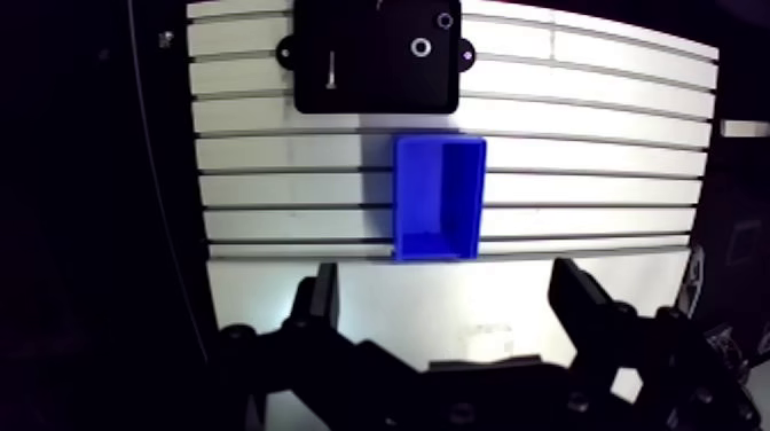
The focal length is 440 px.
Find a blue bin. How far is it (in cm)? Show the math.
Pixel: (438, 197)
Edge pixels: (392, 197), (482, 199)
Apparent span = √((482 - 392)² + (199 - 197)²) = 90 px
Physical span ≈ 10.9 cm
Depth = focal length · physical span / apparent span = 440 · 10.9 / 90 = 53.3 cm
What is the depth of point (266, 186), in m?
0.562
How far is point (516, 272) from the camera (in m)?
0.617
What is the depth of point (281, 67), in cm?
50.7
